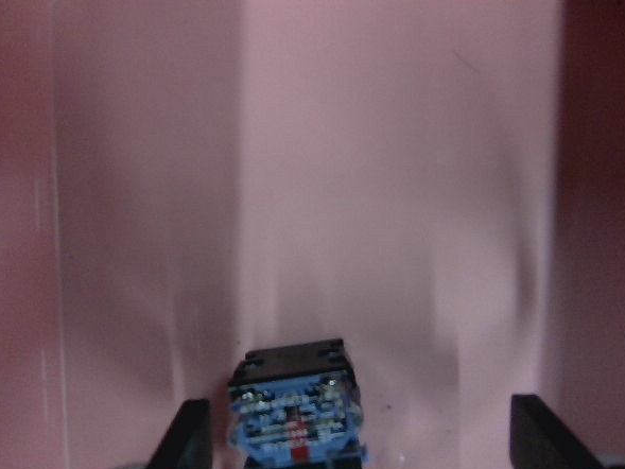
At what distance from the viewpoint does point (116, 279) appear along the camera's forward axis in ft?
0.52

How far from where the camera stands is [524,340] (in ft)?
0.52

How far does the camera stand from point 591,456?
110mm

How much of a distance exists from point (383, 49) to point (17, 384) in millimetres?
157

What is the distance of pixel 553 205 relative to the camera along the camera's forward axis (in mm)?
154

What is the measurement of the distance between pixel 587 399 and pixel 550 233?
0.06 metres

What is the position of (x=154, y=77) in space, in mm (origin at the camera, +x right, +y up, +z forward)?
(-48, 48, 151)

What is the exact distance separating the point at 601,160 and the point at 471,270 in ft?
0.17

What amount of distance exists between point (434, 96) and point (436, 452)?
0.12 meters

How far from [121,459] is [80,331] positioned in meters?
0.05

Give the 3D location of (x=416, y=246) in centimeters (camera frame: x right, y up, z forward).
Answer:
(3.3, -0.4, 15.7)

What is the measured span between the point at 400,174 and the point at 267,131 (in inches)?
1.72

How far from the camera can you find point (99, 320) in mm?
161

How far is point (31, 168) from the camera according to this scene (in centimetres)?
15.5

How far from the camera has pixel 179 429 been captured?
0.13 meters

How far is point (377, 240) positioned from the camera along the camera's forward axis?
0.16 metres

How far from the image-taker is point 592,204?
154 mm

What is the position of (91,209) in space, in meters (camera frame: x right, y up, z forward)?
(-0.070, 0.008, 0.156)
